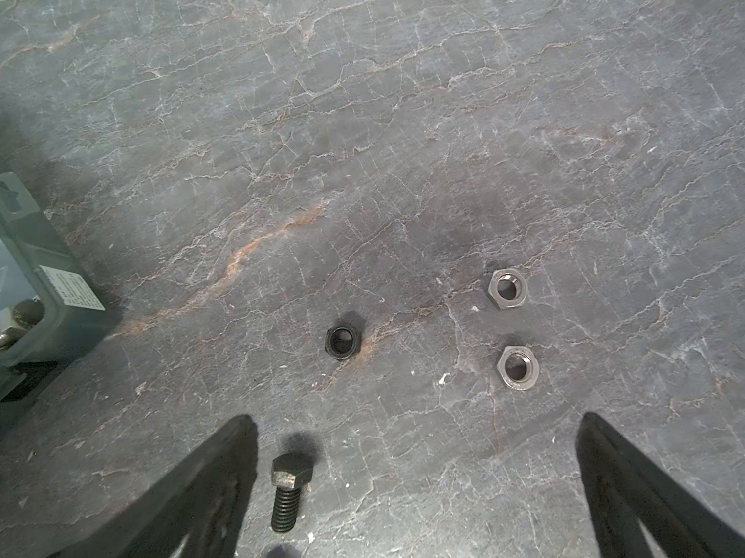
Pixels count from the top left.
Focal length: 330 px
| fingers to the hex nut @ (519, 376) forward along the tool axis | 3.6 in |
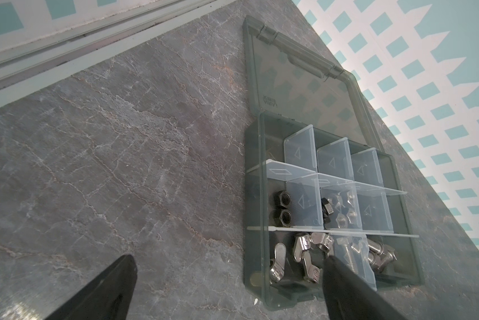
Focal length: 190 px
| fingers to the black nut @ (282, 198) forward along the tool axis | 5.9 in |
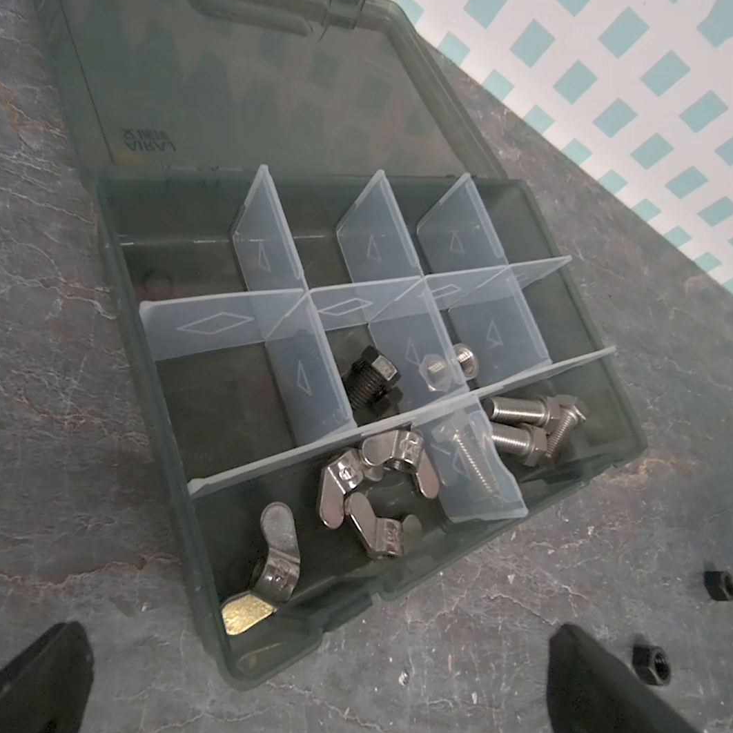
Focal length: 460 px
| fingers to the black bolt @ (720, 585) forward along the tool axis | 7.5 in |
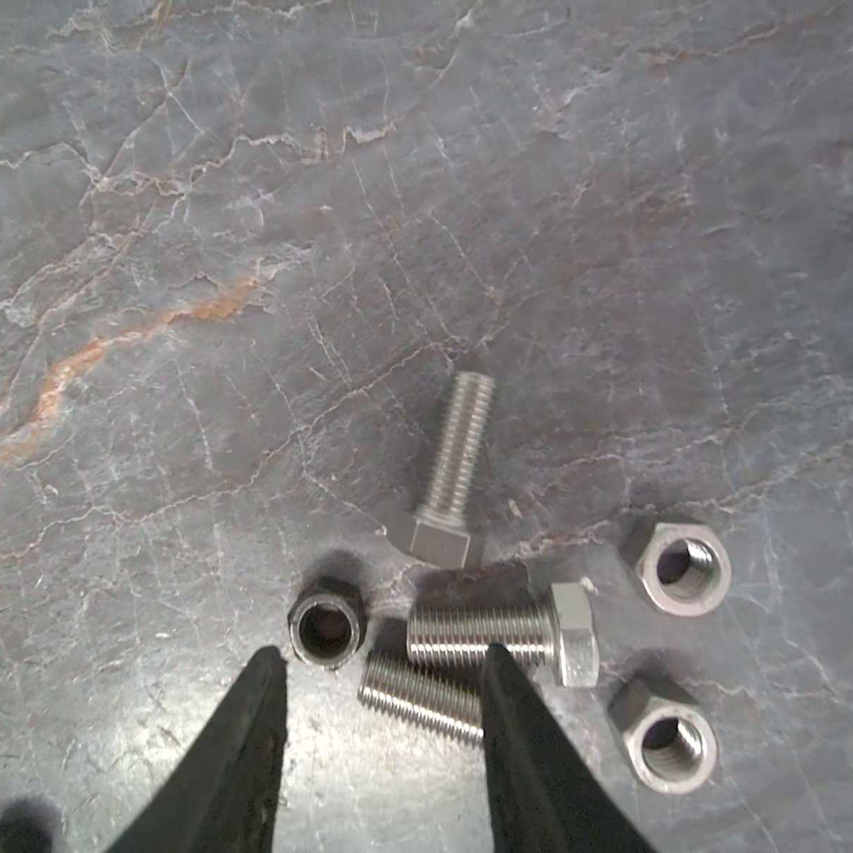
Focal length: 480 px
| fingers to the hex nut @ (667, 741) forward along the tool axis | 0.9 in |
